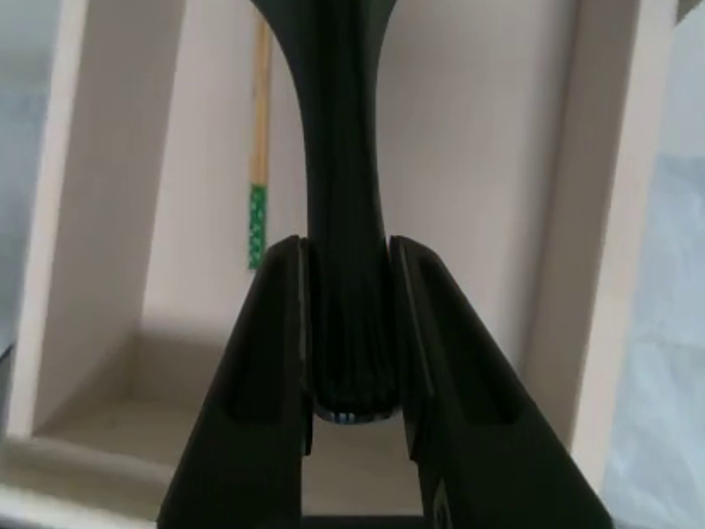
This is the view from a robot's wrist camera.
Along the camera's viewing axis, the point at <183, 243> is 484 mm out.
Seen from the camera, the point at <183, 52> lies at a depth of 473 mm.
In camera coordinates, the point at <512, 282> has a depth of 463 mm.
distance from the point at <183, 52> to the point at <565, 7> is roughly 313 mm
